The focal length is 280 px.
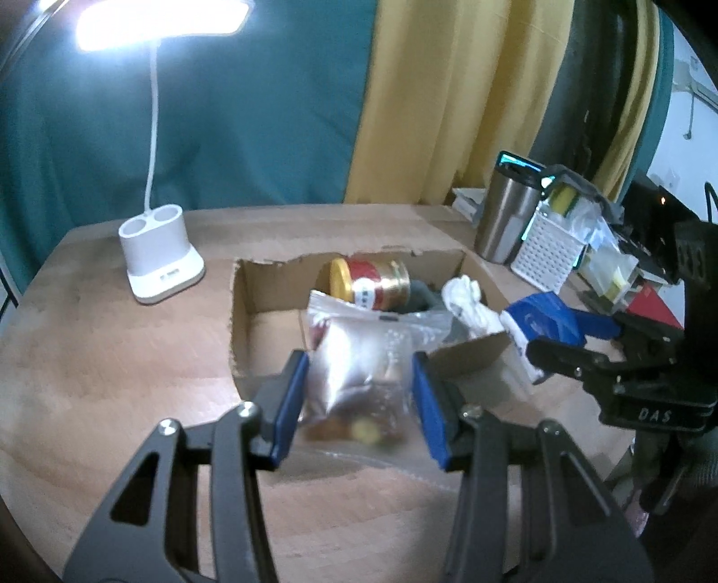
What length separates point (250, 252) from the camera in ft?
1.187

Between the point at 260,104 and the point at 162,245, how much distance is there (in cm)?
25.6

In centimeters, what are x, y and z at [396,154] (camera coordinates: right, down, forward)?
(7.1, -24.9, 46.1)

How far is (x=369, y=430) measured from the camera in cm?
9.4

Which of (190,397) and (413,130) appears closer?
(190,397)

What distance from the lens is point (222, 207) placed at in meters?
0.447

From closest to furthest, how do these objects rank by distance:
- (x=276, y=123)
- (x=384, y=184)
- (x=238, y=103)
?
(x=238, y=103) < (x=276, y=123) < (x=384, y=184)

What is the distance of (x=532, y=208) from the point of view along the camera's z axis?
14.00 inches

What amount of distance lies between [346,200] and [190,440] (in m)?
0.508

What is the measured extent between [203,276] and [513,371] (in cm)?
38.8

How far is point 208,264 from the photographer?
1.073 ft

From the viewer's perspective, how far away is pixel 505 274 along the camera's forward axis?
41.4 cm

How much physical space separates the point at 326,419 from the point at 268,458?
0.032 m

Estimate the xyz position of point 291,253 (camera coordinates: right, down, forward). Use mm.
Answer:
(-91, -51, 372)

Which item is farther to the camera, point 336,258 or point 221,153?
point 221,153

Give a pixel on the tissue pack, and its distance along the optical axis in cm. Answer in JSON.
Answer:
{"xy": [539, 319], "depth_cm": 16.1}

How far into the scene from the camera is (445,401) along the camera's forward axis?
8.3 cm

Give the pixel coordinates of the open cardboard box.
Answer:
(242,323)

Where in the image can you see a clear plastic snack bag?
(364,359)

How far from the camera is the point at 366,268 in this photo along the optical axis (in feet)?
0.788
